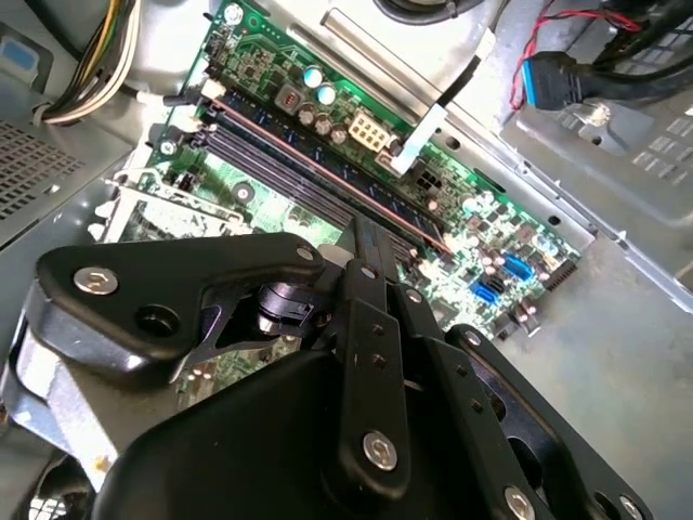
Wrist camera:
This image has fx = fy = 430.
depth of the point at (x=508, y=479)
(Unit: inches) I'd say 2.6 inches.
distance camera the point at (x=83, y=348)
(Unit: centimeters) Looks like 6.5 centimeters.
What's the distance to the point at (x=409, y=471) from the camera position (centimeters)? The point at (x=409, y=471) sits about 6.2 centimeters away.
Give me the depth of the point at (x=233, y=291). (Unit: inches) 3.6 inches, roughly.
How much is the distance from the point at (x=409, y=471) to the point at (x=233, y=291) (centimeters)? Around 5.1 centimeters.
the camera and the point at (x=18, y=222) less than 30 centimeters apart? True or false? true
